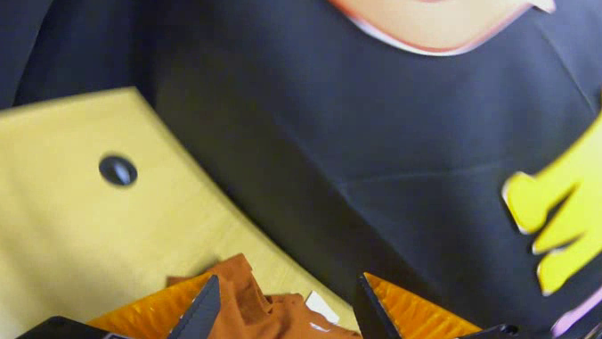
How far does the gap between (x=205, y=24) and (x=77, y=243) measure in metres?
0.32

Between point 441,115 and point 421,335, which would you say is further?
point 441,115

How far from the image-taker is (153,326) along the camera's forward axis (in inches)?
3.04

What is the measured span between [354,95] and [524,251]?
1.122ft

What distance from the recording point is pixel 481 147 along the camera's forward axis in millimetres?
276

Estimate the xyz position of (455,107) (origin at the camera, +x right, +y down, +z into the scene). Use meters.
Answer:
(0.168, -0.076, 0.271)

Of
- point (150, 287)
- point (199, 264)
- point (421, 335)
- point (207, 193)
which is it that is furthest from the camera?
point (207, 193)

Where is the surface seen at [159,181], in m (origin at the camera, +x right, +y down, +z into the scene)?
(-0.207, 0.021, 0.382)

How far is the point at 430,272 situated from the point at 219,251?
0.30 m

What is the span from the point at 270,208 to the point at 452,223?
0.848ft

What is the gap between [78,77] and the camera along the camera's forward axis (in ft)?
1.18

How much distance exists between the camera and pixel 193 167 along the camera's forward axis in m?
0.45

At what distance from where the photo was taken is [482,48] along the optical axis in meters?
0.24

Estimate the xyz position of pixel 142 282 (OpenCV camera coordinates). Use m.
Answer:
(-0.172, 0.140, 0.254)

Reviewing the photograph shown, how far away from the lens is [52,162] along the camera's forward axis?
0.819 feet

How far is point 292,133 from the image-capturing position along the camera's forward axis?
32.4 cm

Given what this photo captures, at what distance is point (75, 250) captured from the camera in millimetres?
208

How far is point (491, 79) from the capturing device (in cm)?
25.1

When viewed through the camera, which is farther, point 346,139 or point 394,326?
point 346,139

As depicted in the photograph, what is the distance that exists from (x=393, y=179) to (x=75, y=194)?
0.37 metres

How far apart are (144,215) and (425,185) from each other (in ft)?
1.14

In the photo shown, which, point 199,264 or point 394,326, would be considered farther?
point 199,264

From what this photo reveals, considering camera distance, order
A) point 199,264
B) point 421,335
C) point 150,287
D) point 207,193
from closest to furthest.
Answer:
point 421,335 < point 150,287 < point 199,264 < point 207,193
